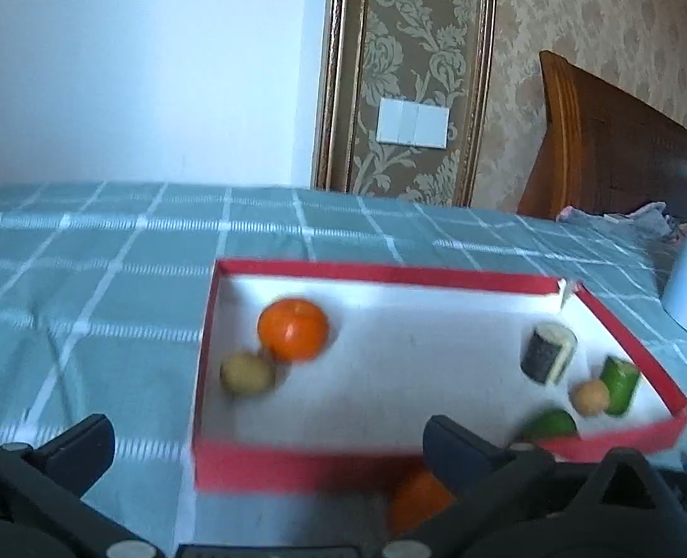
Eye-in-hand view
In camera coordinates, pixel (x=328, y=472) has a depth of 0.188 metres.
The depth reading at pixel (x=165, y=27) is 0.735 metres.
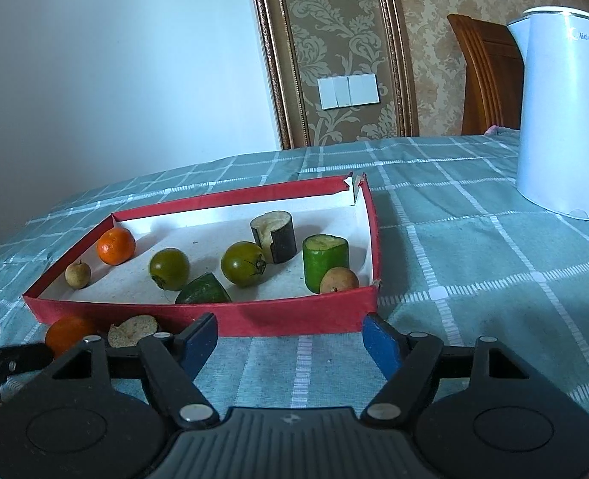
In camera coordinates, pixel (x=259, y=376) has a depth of 0.172 metres.
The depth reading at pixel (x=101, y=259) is 0.305 metres.
